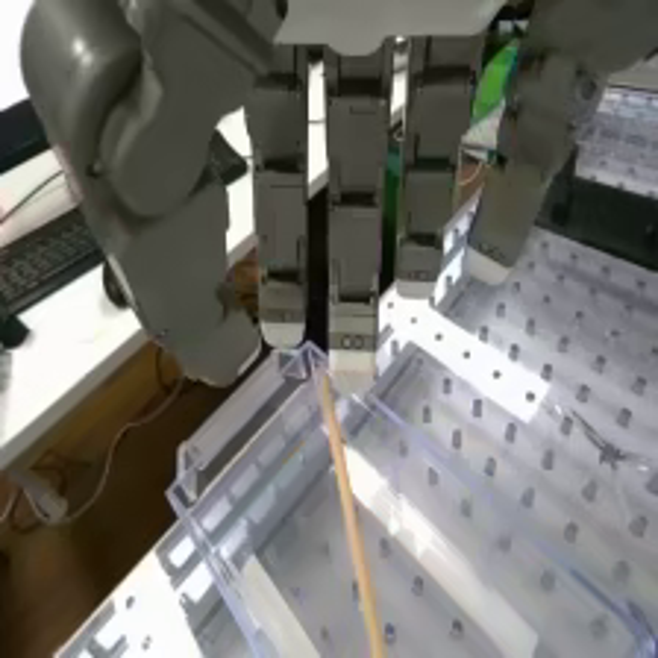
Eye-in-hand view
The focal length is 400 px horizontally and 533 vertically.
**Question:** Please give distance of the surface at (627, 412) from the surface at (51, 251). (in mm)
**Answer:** Approx. 750 mm

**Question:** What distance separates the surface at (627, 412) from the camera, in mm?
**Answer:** Approx. 260 mm

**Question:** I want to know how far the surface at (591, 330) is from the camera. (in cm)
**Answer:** Approx. 30.2 cm

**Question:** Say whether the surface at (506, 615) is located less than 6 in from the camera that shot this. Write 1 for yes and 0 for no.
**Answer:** 0

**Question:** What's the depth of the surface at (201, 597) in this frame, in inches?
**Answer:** Approx. 9.9 in

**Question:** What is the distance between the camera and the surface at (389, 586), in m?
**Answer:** Approx. 0.229 m

